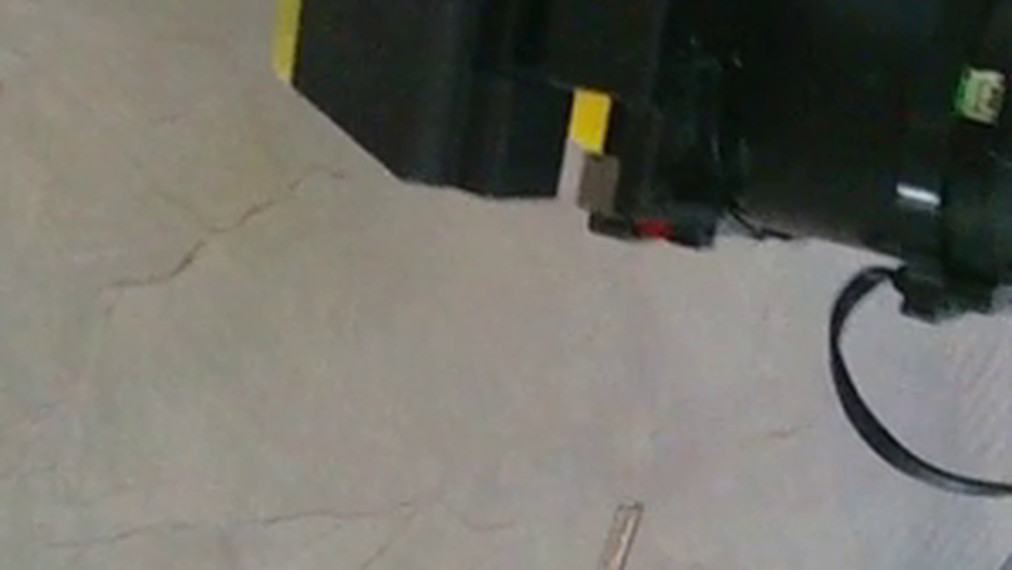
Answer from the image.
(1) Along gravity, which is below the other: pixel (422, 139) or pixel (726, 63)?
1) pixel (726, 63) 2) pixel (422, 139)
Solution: 2
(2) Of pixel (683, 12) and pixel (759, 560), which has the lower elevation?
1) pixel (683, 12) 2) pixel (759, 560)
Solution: 2
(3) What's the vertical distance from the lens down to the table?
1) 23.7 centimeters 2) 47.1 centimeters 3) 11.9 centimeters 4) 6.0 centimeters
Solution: 1
